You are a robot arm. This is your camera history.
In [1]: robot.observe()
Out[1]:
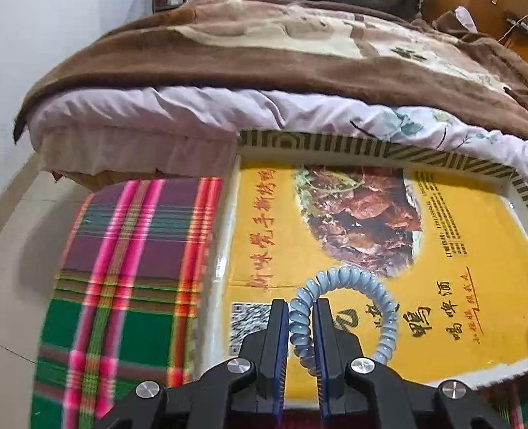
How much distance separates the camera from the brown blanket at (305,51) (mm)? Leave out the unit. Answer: 690
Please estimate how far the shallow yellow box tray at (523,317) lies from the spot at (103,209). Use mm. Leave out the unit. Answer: 392
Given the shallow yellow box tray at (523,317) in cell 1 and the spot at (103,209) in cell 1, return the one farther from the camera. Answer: spot at (103,209) in cell 1
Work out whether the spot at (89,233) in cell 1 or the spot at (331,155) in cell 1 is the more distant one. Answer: spot at (331,155) in cell 1
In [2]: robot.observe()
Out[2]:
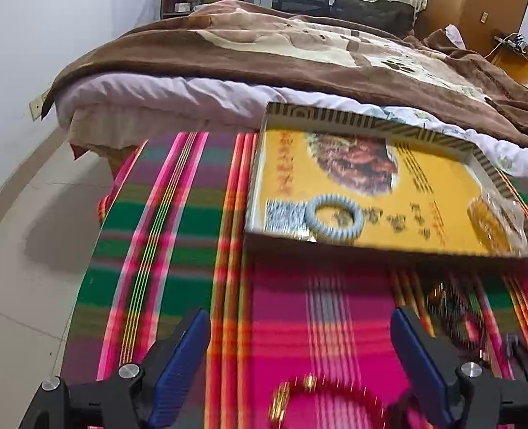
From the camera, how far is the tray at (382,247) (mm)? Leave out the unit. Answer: 211
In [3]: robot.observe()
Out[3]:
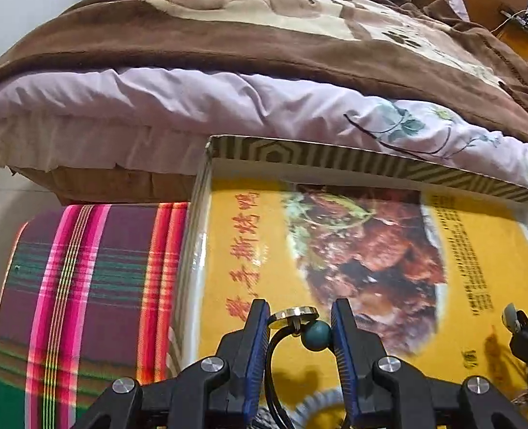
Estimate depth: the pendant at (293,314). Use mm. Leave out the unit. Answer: 112
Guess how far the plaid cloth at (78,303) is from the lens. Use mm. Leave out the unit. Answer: 149
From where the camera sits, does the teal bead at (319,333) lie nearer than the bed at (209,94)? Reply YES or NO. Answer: YES
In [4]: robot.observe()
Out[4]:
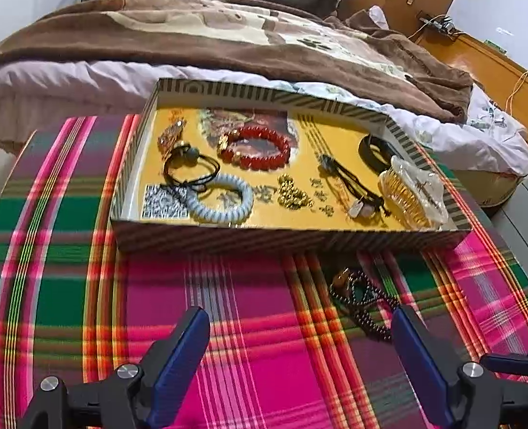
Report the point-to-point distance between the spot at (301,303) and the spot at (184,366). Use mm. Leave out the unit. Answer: 124
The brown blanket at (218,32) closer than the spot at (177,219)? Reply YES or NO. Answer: NO
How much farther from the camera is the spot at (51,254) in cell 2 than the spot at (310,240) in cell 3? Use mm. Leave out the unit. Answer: 619
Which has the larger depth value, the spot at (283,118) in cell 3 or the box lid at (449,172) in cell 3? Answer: spot at (283,118) in cell 3
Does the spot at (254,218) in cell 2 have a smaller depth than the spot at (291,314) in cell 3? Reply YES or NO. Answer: NO
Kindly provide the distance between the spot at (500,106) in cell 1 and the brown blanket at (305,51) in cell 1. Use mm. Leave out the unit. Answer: 610
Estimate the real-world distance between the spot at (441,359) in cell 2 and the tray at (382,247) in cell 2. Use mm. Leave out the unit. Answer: 146
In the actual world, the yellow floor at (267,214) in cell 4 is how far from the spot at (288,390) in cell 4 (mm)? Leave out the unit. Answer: 140
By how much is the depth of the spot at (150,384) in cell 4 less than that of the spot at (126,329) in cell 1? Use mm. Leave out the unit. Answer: 108
